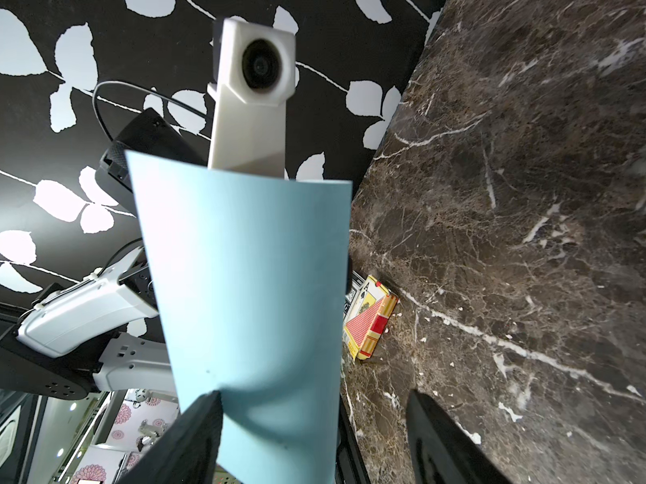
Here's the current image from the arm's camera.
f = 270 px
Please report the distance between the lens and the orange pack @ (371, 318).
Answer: 0.395 m
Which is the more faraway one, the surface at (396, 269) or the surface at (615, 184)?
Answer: the surface at (396, 269)
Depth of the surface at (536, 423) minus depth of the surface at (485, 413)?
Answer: -0.033 m
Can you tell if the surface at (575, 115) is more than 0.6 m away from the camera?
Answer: no
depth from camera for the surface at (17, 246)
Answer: 0.567 m
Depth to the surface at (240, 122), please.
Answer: 0.134 m
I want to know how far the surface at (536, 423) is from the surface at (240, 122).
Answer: 0.278 m
